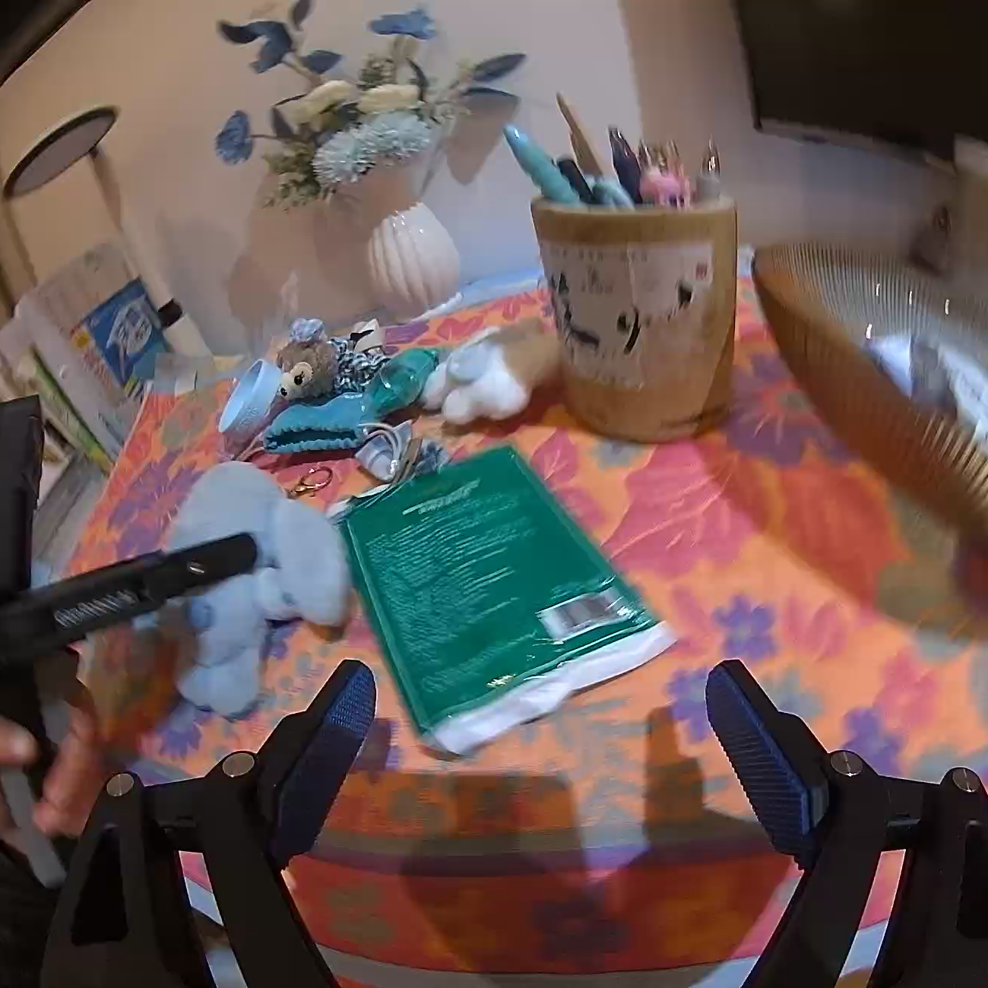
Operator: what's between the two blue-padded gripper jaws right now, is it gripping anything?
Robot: nothing, jaws are open
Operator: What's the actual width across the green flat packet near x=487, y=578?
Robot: 9.4 centimetres.
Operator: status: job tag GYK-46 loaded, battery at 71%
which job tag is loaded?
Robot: The loaded job tag is GYK-46.
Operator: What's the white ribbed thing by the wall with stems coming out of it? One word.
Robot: vase
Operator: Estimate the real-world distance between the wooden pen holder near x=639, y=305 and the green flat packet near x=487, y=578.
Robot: 13.1 centimetres.
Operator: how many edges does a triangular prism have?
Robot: nine edges
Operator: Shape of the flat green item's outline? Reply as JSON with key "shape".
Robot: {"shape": "rectangle"}
